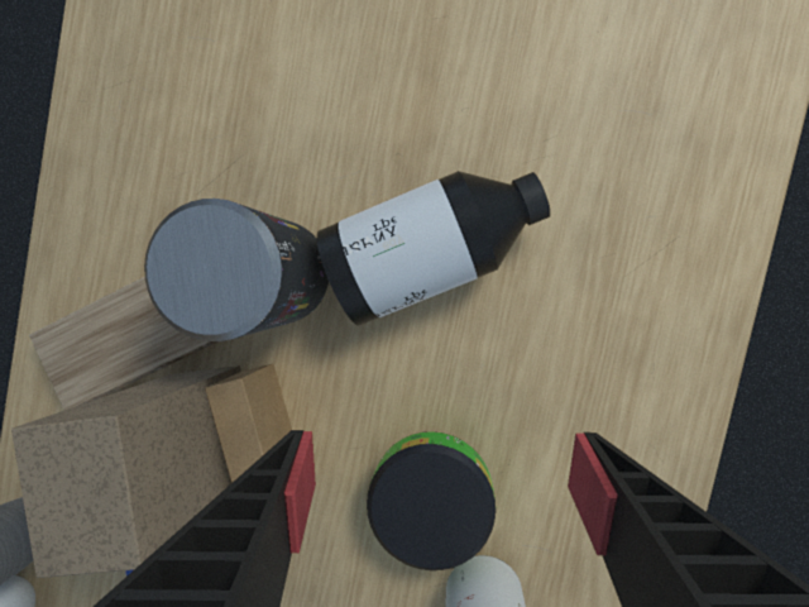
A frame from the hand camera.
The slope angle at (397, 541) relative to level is 0°.
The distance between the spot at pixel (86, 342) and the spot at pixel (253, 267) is 0.19m.
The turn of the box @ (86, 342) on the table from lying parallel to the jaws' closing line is 26°.
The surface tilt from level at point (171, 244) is 0°.
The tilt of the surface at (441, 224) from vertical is 84°.
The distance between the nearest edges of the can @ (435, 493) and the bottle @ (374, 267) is 0.09m.
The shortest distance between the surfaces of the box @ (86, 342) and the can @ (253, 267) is 0.02m.
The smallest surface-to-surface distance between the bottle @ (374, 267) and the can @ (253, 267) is 0.01m.
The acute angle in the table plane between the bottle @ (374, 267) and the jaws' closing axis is 22°.
